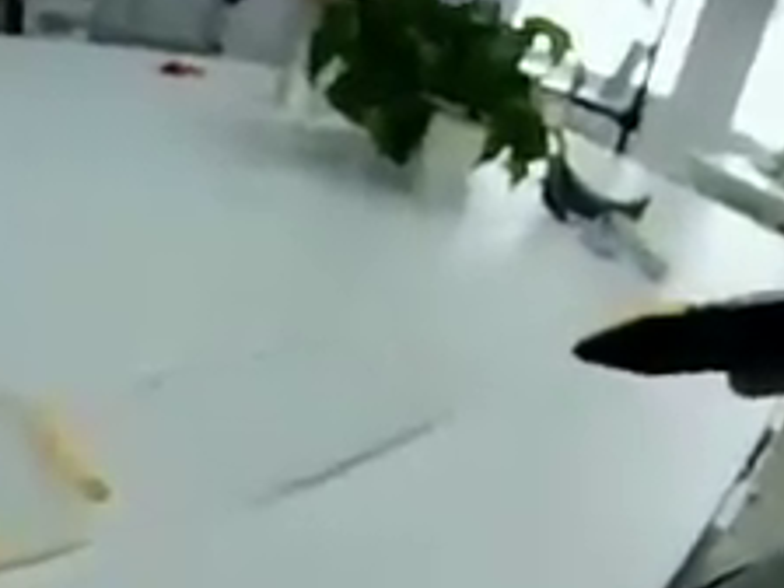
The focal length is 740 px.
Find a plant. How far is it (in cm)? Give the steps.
Pixel: (397, 57)
Edges: (318, 24), (543, 122)
Span in the image = √((543 - 318)² + (122 - 24)²) = 245 px
True span ≈ 31.3 cm
Distance = focal length · true span / span in the image = 740 · 31.3 / 245 = 94.5 cm
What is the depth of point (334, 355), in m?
0.51
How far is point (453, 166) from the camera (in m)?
0.92
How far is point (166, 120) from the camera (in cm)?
93.2
